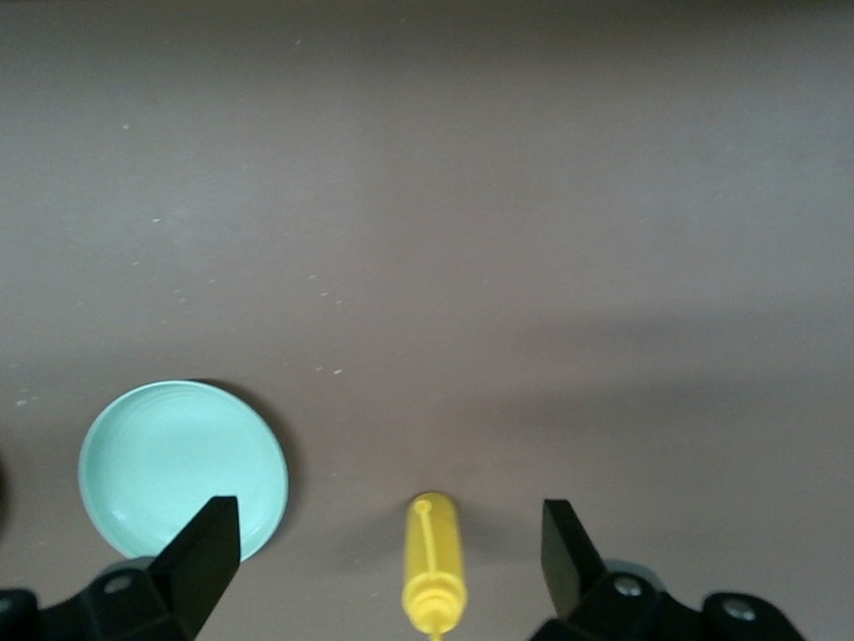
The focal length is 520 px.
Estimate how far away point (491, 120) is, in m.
0.475
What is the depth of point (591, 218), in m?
0.487
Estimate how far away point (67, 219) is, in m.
0.486
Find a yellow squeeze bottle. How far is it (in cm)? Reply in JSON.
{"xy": [435, 568], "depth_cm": 39.2}
